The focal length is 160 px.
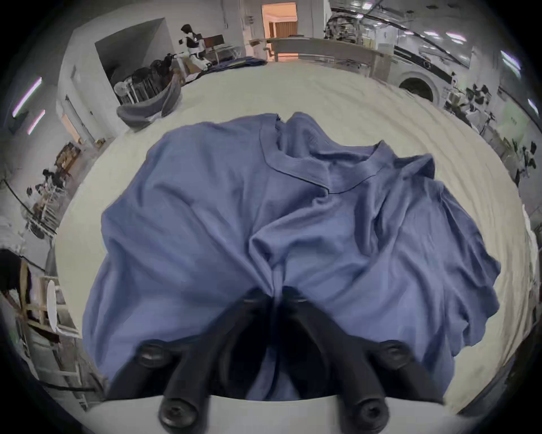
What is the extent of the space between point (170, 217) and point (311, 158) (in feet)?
0.57

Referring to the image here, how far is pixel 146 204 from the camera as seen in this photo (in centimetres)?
16.7

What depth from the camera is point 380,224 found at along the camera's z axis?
6.04 inches

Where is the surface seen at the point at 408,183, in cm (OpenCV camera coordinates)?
(19.1, -4.7, 16.8)

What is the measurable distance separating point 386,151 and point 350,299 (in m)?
0.18

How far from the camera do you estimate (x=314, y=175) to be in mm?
172

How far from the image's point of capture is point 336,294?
0.436 ft

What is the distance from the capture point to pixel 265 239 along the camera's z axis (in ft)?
0.46

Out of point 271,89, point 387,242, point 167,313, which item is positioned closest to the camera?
point 167,313

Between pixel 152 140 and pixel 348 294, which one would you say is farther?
pixel 152 140

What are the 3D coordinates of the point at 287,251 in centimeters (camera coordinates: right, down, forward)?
(1.5, 3.1, 14.4)

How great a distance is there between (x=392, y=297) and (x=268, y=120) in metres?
0.25

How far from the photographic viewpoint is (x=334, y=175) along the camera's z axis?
7.13 inches

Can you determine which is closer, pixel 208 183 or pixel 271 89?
pixel 208 183

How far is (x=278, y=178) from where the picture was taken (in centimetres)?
17.5

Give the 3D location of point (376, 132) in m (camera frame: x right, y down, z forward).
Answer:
(0.162, -0.132, 0.192)

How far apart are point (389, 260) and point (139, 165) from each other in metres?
0.37

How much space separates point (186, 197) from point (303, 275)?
5.95 inches

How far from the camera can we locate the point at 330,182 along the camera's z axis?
0.577 ft

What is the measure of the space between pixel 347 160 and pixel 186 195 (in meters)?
0.20

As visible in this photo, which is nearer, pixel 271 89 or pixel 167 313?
pixel 167 313

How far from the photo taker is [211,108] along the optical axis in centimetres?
25.3

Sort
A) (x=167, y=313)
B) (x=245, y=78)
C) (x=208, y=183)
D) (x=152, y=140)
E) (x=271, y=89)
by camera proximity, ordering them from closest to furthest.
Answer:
(x=167, y=313) → (x=208, y=183) → (x=152, y=140) → (x=271, y=89) → (x=245, y=78)
